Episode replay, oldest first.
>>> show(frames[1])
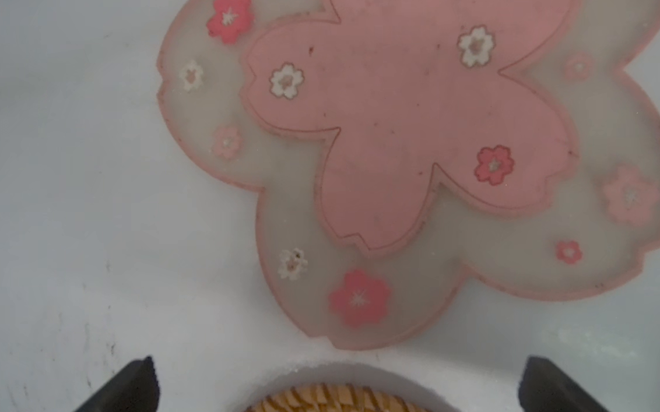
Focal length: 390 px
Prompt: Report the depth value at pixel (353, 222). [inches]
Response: 4.9 in

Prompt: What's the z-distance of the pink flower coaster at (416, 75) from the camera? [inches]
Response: 4.5 in

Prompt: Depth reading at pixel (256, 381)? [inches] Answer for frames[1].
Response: 5.4 in

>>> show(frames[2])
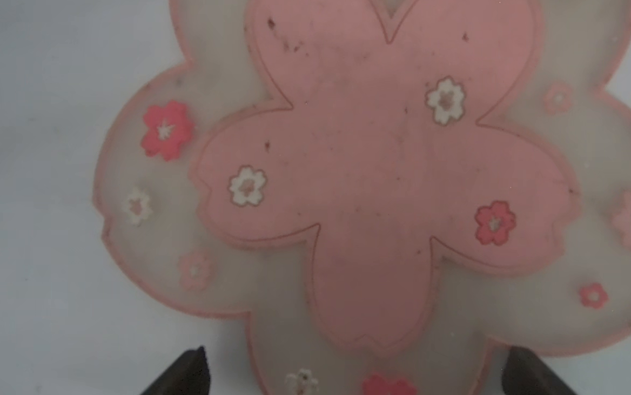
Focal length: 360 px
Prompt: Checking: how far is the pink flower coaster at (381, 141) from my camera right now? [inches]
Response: 3.8 in

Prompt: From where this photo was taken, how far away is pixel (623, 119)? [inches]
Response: 3.3 in

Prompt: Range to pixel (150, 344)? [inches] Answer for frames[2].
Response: 4.5 in

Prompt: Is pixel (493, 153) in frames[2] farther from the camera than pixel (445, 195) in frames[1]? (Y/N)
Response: N

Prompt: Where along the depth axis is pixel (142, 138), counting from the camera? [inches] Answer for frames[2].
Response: 4.3 in

